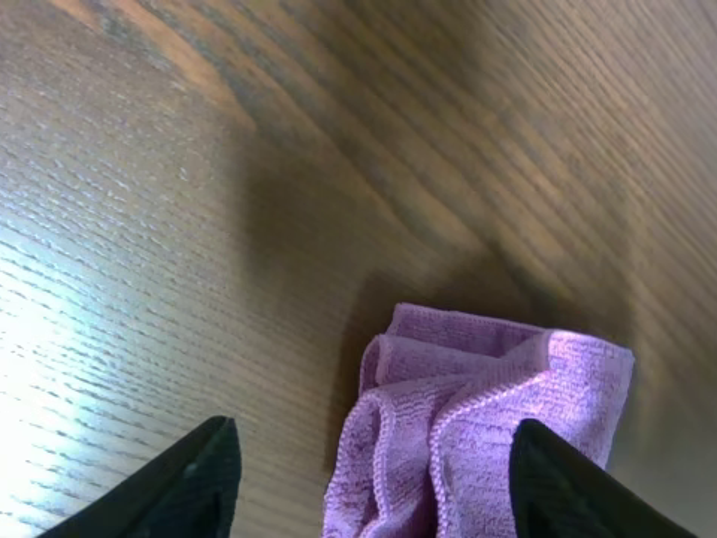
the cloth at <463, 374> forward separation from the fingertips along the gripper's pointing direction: 87 mm
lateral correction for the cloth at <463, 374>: right
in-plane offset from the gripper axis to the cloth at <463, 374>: right: 38 mm, down: 52 mm
